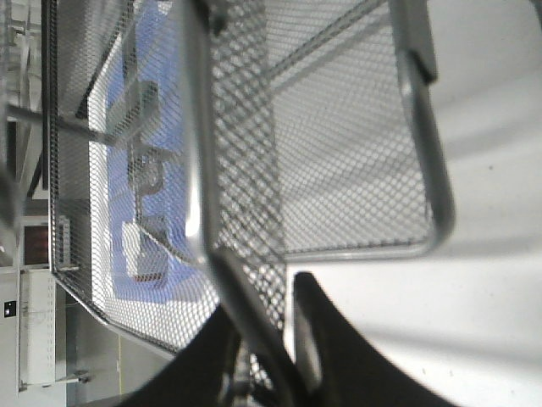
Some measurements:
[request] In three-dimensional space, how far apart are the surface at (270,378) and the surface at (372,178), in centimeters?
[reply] 14.3 centimeters
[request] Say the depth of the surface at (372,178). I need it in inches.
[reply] 8.1 inches
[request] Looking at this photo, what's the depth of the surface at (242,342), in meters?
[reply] 0.079 meters
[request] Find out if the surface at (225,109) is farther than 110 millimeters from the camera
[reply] No
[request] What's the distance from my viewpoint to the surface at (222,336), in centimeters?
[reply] 8.0 centimeters
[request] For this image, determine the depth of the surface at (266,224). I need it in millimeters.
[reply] 85 millimeters
